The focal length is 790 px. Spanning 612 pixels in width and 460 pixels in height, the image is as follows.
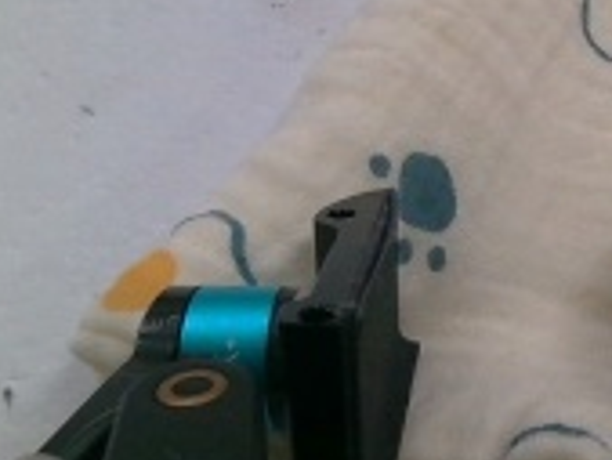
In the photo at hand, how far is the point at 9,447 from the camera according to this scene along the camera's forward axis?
0.112 meters

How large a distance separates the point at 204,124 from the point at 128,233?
0.88 inches

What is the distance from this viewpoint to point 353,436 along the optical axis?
0.232 ft

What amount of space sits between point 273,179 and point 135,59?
0.052 metres

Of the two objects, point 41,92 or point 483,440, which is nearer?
point 483,440

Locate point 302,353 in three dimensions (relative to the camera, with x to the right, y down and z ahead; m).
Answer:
(0.000, 0.011, 0.070)

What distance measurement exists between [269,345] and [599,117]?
0.217 feet

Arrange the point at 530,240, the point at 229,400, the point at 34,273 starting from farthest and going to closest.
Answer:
the point at 34,273
the point at 530,240
the point at 229,400

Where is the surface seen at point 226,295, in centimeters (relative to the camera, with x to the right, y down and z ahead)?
(-0.8, 0.7, 8.4)

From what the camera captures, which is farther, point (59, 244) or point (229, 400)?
point (59, 244)

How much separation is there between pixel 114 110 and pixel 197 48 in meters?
0.018

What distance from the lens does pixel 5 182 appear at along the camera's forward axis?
5.21 inches

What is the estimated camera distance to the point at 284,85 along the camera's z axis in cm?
13.8

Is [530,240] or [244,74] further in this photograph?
[244,74]

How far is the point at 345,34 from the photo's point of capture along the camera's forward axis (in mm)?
121

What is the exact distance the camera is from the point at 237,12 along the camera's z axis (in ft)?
0.481

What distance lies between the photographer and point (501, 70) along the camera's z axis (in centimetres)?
11.6

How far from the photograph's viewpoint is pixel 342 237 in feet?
0.281

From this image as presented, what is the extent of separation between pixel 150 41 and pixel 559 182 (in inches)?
3.04

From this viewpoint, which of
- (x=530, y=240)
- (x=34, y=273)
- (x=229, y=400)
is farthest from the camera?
(x=34, y=273)

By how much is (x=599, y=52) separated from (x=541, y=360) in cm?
5.9

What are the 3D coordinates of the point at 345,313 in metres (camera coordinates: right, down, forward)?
(0.004, 0.007, 0.070)

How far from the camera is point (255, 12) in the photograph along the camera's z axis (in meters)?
0.146
